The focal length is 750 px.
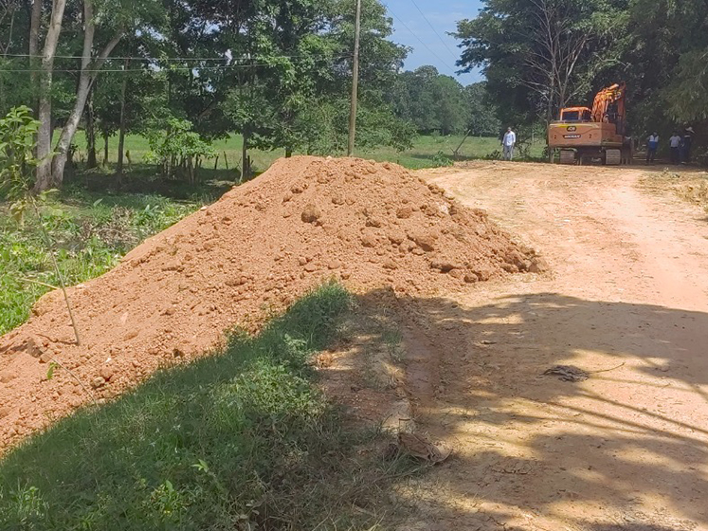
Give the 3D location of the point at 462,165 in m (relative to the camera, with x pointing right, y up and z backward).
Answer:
(3.88, 3.59, -27.12)

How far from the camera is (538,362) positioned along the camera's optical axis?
6116 mm

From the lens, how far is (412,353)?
6.16 m

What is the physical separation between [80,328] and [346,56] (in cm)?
2181

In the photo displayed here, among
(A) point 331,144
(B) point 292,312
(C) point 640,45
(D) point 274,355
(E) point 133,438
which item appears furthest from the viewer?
(C) point 640,45

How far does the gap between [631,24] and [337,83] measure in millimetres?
12426

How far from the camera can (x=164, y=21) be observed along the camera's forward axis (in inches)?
979

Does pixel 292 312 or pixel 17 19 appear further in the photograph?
pixel 17 19

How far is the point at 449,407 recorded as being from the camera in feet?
17.2

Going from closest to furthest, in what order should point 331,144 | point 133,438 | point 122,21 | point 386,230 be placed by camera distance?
point 133,438 → point 386,230 → point 122,21 → point 331,144

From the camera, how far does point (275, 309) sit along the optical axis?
7.47 meters

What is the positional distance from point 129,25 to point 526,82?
1976 centimetres

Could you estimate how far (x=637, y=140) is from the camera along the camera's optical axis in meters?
34.5

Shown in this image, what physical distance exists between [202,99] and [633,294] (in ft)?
74.9

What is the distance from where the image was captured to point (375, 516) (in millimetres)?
3690

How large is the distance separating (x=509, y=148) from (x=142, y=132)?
14.9 metres

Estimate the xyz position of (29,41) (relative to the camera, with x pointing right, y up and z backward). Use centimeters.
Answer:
(-1043, 721, -2421)

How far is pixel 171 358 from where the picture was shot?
7.33 meters

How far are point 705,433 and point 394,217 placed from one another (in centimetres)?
539

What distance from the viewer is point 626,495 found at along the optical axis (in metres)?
3.94

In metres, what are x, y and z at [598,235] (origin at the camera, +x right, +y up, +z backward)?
(3.75, 0.46, -11.60)

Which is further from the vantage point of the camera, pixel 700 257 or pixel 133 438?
pixel 700 257

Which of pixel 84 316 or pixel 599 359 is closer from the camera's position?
pixel 599 359
